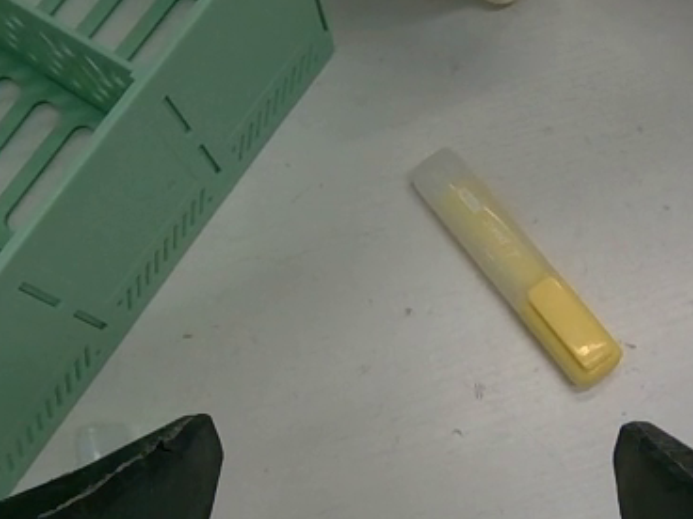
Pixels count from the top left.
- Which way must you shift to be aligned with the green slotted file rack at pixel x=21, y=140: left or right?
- Left.
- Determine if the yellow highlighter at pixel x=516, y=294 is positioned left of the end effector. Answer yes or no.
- No.
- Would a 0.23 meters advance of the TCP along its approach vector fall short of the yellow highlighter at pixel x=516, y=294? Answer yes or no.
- No.
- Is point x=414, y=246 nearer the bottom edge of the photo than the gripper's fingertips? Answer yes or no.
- No.
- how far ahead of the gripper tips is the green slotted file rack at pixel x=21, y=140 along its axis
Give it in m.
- Approx. 0.205 meters.
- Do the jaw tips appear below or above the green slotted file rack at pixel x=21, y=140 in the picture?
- Below.
